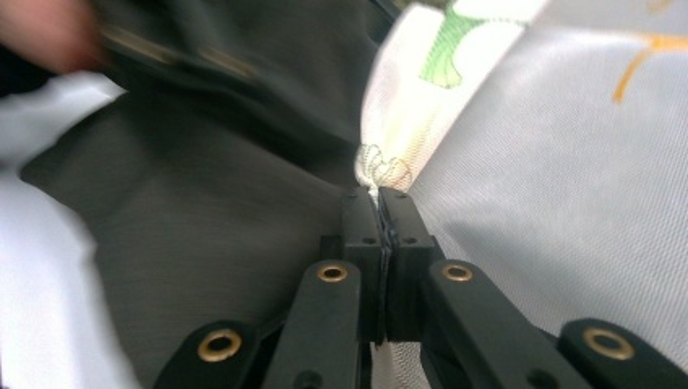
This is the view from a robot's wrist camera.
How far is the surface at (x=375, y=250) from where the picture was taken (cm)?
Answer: 8.5 cm
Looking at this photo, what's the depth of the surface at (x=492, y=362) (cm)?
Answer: 5.1 cm
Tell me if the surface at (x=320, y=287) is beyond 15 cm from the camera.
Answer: No
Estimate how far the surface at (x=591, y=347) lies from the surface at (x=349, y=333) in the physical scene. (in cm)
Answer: 3.9 cm
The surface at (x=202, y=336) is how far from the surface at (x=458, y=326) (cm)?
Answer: 4.4 cm
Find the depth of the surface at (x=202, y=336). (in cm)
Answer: 6.0 cm
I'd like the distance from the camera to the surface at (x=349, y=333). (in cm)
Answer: 5.8 cm
